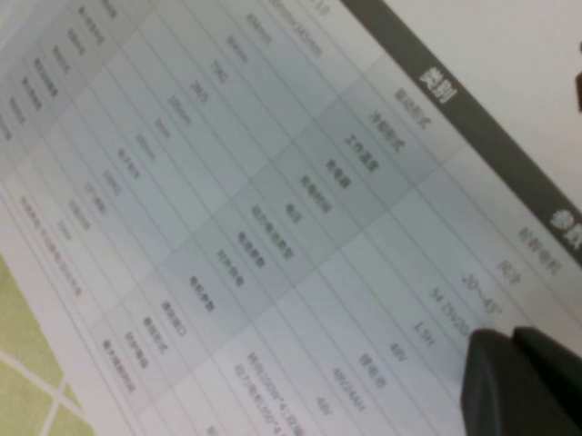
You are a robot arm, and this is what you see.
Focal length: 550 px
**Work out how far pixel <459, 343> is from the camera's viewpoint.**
12.8 centimeters.

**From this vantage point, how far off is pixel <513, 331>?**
12.0 centimeters.

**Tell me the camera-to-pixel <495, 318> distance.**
12.6 centimeters.

